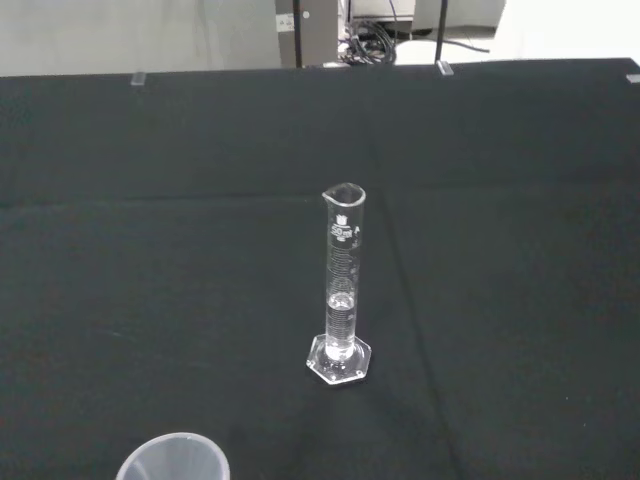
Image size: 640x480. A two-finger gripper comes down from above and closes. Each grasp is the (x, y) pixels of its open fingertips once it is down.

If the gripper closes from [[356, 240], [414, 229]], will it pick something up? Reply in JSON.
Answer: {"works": false, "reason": "finger_hits_object"}

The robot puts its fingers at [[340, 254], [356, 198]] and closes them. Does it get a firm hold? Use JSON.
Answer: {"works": true}

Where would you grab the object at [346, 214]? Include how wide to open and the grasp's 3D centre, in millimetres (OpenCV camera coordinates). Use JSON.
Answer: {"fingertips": [[308, 224], [376, 228]], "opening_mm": 52, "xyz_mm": [15, -11, 466]}

